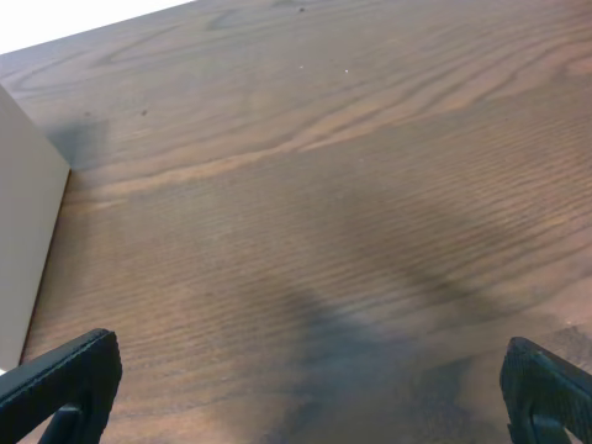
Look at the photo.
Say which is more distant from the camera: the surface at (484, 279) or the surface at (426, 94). The more distant is the surface at (426, 94).
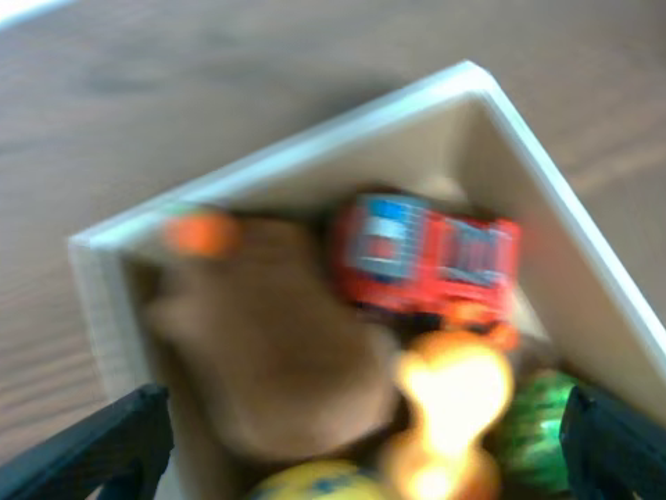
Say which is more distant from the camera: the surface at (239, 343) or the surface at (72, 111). The more distant is the surface at (72, 111).
